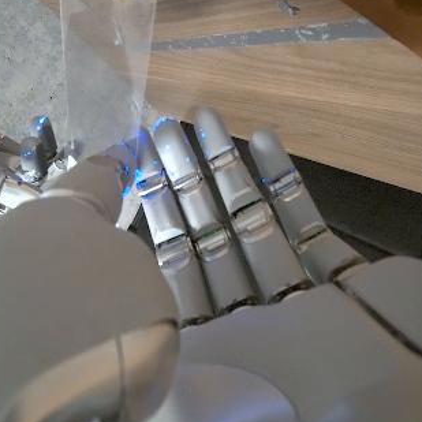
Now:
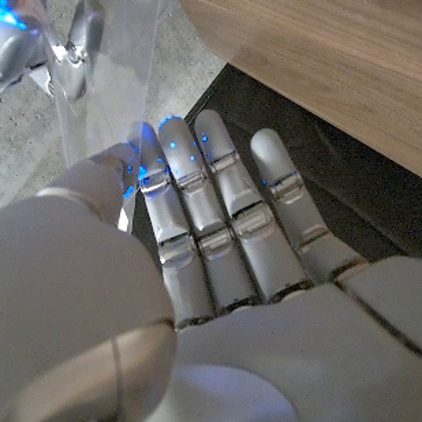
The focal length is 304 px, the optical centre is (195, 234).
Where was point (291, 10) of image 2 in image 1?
[227, 71]
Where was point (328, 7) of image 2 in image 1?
[258, 64]
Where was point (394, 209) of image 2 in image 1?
[363, 214]
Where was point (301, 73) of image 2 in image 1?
[249, 117]
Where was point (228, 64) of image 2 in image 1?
[182, 122]
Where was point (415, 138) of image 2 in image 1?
[362, 150]
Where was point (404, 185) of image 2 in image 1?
[366, 190]
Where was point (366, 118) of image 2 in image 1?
[316, 142]
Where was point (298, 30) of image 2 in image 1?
[238, 85]
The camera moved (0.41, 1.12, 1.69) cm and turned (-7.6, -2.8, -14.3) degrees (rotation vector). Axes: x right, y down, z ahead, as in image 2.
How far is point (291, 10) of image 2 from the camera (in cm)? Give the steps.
In image 1: (227, 71)
Lens distortion: small, but non-square pixels can throw off triangulation
Depth ~ 38.4 cm
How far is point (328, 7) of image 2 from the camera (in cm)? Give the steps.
In image 1: (258, 64)
Lens distortion: small, but non-square pixels can throw off triangulation
Depth ~ 32.6 cm
